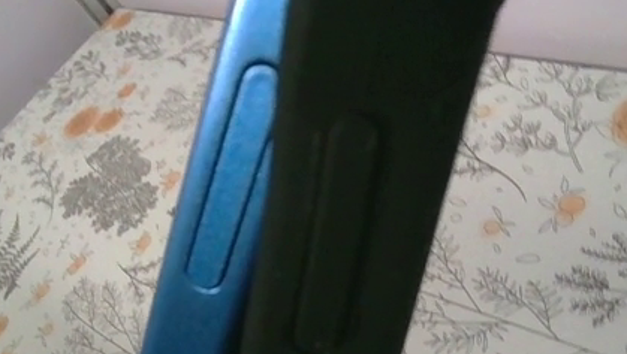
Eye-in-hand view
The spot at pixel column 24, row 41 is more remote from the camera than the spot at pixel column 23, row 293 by 0.246 m.
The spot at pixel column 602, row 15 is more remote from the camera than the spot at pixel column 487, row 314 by 0.049 m.
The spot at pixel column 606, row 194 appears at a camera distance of 0.332 m.
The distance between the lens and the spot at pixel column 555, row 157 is 0.361 m.
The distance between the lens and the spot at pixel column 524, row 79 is 0.409 m.
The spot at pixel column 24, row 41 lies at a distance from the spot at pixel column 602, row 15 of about 0.623 m.
